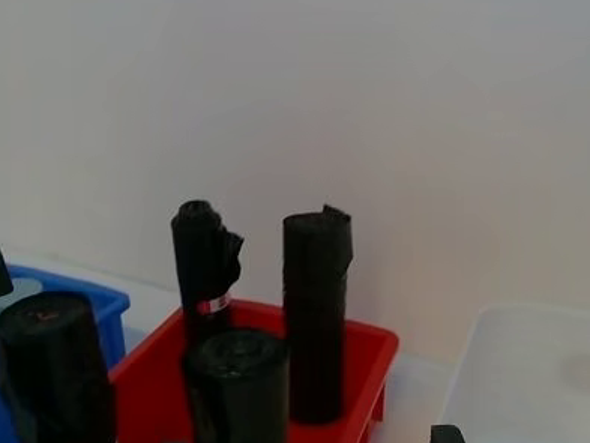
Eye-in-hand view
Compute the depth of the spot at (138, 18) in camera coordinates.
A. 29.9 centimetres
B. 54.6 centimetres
B.
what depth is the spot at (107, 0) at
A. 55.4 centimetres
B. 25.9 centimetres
A.
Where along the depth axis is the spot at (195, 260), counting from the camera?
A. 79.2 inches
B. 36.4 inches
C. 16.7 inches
C.
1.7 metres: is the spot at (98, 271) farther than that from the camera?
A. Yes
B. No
B.
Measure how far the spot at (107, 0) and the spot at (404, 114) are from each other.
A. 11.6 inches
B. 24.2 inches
A.
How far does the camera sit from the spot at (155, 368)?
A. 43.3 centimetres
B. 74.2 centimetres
A.
